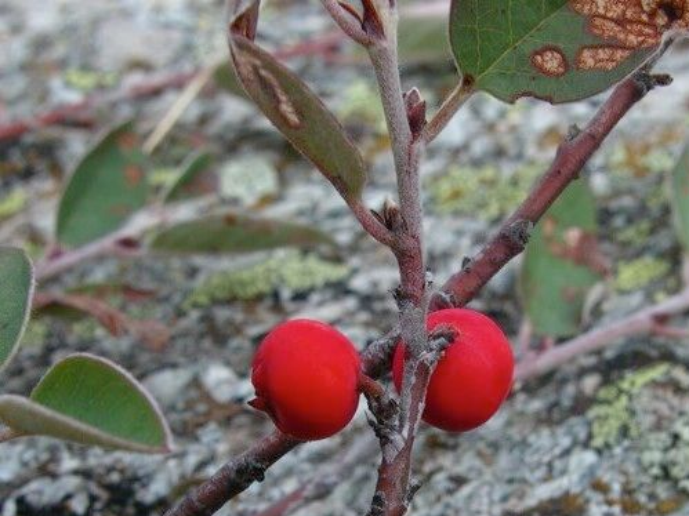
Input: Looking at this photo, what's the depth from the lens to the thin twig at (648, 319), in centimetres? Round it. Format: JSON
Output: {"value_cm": 14}
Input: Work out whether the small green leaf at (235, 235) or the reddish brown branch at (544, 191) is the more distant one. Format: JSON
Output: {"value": "small green leaf"}
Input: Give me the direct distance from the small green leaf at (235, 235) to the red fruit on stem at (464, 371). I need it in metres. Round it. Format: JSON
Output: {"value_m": 0.05}
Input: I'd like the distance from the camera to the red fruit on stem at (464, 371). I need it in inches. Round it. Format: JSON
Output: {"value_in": 4}
